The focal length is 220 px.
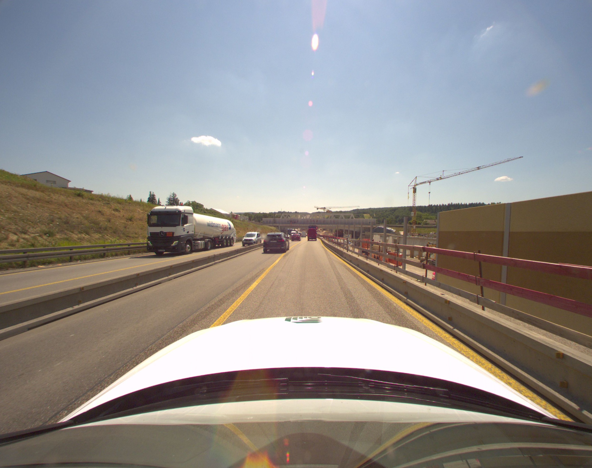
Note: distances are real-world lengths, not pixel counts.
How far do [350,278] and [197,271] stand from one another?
6.15 m

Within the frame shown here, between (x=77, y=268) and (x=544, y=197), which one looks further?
(x=77, y=268)

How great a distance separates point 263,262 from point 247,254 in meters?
5.00

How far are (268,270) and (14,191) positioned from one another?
23.6 m

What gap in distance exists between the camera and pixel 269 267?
32.5 ft

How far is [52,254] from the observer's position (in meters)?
11.0

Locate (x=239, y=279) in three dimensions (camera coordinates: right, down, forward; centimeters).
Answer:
(-206, 155, 744)

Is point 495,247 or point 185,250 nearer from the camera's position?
point 495,247

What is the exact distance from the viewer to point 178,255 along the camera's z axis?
54.4 feet

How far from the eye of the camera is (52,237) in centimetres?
1564

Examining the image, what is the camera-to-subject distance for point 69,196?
22381 mm

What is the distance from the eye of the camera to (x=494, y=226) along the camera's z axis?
1041 centimetres

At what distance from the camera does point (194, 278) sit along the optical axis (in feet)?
24.7

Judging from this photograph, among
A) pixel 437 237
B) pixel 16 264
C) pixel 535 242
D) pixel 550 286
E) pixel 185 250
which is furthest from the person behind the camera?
pixel 185 250

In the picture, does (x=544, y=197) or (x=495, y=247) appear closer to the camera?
(x=544, y=197)

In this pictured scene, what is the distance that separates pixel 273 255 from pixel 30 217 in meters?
17.3

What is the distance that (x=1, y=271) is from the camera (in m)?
9.20

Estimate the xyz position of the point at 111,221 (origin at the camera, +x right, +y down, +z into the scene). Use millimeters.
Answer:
(-19624, -1115, 22991)

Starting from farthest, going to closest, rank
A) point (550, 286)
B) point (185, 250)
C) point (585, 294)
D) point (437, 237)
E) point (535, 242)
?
1. point (185, 250)
2. point (437, 237)
3. point (535, 242)
4. point (550, 286)
5. point (585, 294)

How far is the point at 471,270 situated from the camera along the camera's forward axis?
11764 millimetres

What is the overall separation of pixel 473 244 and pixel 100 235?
27754 millimetres

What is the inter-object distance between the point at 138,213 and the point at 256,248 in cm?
1979

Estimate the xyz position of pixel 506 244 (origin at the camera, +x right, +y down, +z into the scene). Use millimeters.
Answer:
(9130, 522, 9776)
